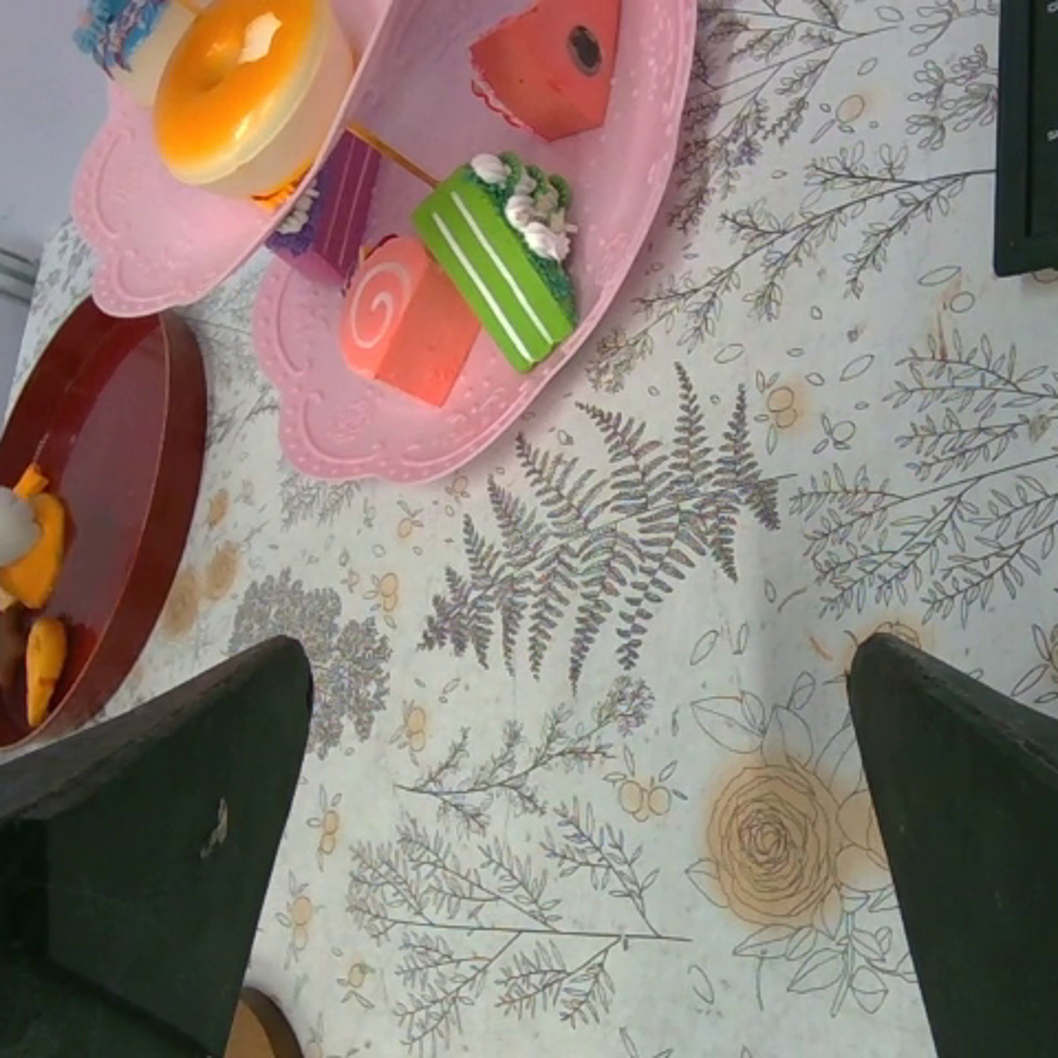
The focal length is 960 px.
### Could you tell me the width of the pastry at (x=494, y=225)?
Around 4.6 cm across.

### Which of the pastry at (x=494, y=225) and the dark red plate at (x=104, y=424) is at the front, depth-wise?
The pastry is in front.

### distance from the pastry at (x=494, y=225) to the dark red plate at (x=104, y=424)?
I get 42.3 cm.

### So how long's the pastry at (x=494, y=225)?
close to 6.8 cm

